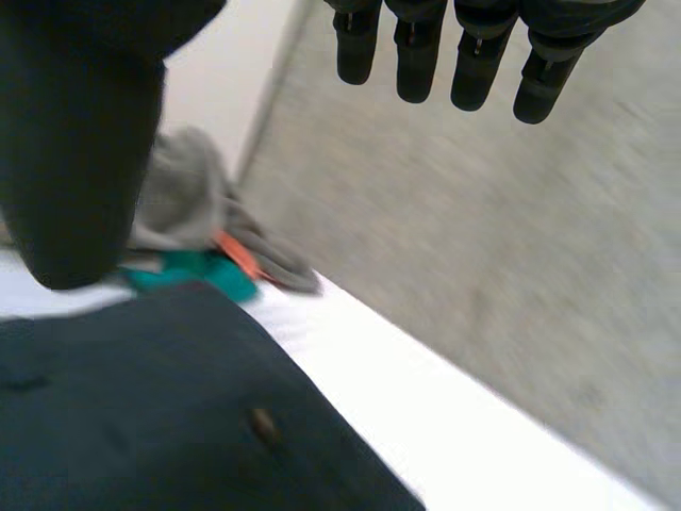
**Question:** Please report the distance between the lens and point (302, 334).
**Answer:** roughly 52.8 cm

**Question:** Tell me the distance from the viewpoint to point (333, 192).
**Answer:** roughly 80.9 cm

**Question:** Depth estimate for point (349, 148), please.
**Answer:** roughly 79.2 cm

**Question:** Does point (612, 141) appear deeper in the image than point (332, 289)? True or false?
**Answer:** false

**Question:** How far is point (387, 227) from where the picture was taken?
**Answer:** roughly 73.7 cm

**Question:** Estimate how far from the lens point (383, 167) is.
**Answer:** roughly 74.7 cm

